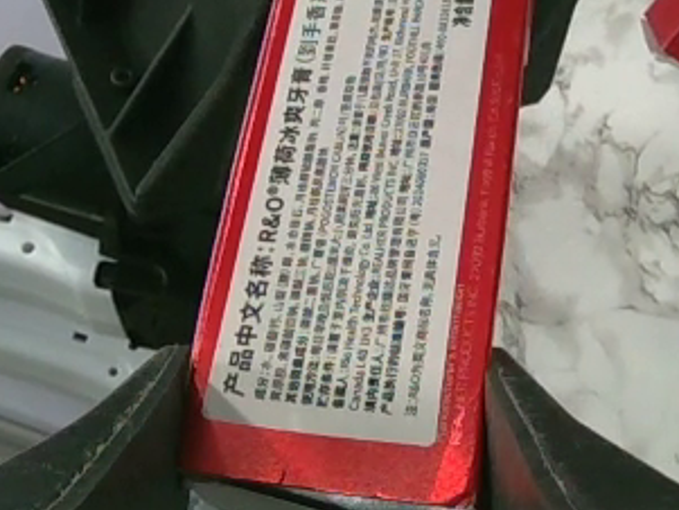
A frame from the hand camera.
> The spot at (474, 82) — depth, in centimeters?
15 cm
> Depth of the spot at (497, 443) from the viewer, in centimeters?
11 cm
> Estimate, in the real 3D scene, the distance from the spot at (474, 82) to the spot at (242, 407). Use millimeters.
64 mm
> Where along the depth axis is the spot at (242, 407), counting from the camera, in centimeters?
13 cm
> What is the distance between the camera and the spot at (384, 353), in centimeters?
13 cm
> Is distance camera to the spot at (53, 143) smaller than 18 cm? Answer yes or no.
No
